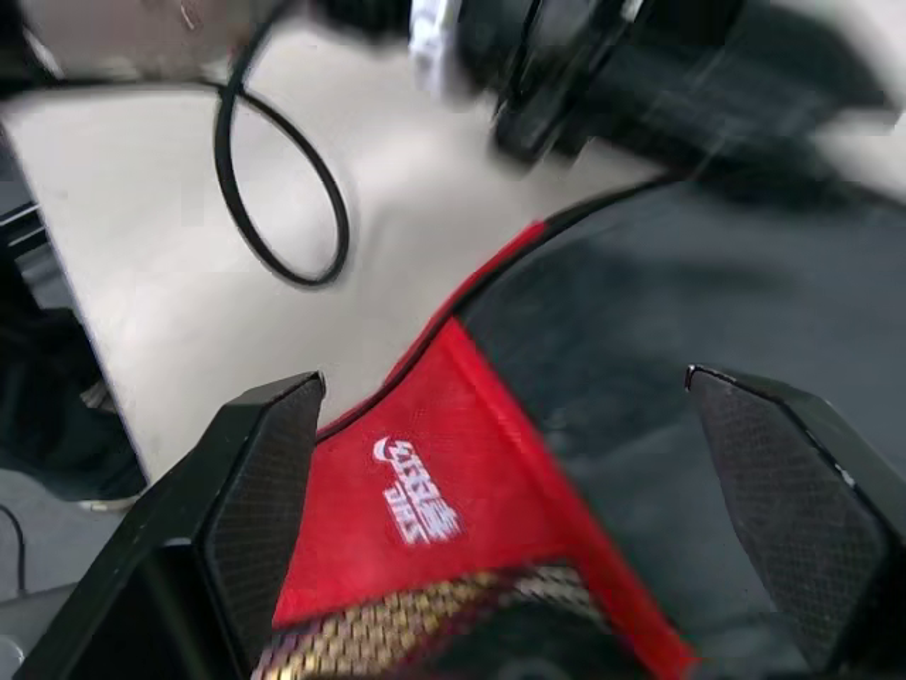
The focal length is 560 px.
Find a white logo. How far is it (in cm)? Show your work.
Position in the image: (418, 489)
Opposite edges: (382, 439), (438, 541)
Apparent span = sqrt((438 - 382)^2 + (541 - 439)^2) = 116 px
True span: about 3.8 cm
Distance = focal length * true span / apparent span = 560 * 3.8 / 116 = 18.3 cm
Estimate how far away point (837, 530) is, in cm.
6.6
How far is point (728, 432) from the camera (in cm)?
9.2
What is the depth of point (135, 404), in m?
0.236
